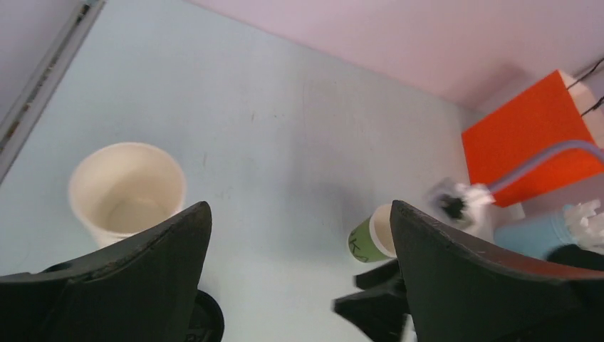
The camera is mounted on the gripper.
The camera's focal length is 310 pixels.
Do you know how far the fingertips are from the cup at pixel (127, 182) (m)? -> About 0.252m
